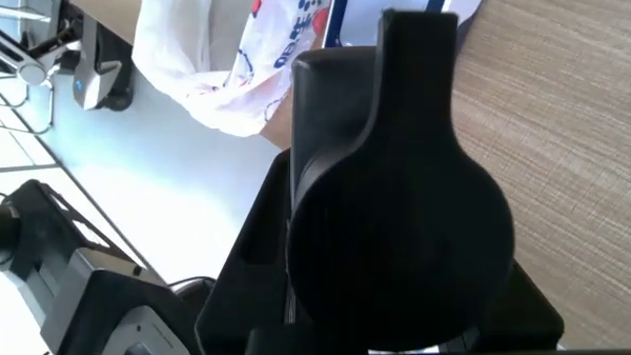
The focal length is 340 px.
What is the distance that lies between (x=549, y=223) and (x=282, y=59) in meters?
0.263

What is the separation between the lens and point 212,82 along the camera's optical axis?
350 mm

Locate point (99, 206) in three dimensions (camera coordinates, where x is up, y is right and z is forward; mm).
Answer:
(-190, -1402, 2257)

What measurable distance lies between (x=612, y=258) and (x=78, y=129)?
2804 millimetres

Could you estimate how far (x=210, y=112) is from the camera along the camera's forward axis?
41.4 cm

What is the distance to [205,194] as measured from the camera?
1.628 meters

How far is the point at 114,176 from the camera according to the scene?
211.6 cm

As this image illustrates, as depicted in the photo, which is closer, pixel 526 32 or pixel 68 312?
pixel 526 32

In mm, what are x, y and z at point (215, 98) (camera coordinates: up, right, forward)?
(83, -104, 362)

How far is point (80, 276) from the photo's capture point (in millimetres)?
434

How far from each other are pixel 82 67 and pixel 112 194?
2.622 ft

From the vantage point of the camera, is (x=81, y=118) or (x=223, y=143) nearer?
(x=223, y=143)

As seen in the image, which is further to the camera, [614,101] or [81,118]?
[81,118]

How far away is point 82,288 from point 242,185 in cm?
106.1

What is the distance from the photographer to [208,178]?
1608 millimetres

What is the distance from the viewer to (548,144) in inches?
9.53

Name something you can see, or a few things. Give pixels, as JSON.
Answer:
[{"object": "dark box", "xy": [334, 102]}, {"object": "bag", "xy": [223, 66]}]

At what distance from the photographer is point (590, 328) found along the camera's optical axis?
0.239 meters
